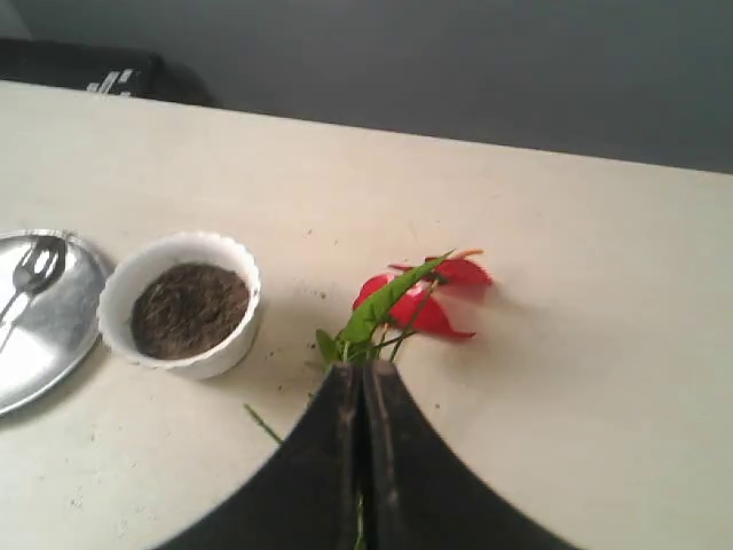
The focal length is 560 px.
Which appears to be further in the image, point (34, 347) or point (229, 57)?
point (229, 57)

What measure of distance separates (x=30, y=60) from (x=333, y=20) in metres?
0.57

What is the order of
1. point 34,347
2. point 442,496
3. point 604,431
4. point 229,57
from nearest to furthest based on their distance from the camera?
point 442,496, point 604,431, point 34,347, point 229,57

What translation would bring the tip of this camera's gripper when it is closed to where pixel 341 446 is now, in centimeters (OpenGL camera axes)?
(-0.3, 0.3, 3.7)

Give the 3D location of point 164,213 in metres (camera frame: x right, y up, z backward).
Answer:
(-0.219, 0.040, -0.619)

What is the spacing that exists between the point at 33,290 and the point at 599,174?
591 mm

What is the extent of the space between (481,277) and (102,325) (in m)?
0.32

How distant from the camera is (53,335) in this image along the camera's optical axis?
1.749 ft

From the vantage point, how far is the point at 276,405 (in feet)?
1.59

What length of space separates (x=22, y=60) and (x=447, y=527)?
3.997ft

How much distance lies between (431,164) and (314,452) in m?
0.57

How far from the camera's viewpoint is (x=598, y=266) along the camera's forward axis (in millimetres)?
542

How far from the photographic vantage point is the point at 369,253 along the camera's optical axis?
568 mm

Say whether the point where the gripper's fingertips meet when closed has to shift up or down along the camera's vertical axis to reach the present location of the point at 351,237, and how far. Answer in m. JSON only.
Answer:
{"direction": "up", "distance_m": 0.045}

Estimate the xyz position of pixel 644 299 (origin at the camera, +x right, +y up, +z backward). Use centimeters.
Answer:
(25.5, -4.5, -51.9)

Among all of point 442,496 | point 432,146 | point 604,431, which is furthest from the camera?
point 432,146

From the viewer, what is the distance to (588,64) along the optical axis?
0.86 metres

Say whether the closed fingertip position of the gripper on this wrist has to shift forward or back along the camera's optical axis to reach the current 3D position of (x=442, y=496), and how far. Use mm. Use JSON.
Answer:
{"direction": "back", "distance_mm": 51}

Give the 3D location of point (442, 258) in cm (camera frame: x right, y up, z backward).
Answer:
(5.8, -0.6, -42.3)

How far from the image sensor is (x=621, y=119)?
927 mm

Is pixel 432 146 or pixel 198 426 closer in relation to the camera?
pixel 198 426

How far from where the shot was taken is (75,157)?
2.240ft

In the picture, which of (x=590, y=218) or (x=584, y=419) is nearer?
(x=584, y=419)

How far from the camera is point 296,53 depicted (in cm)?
97.7

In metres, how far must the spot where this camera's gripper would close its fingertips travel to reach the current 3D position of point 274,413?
0.38

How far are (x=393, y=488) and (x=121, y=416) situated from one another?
482mm

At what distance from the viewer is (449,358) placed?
497 mm
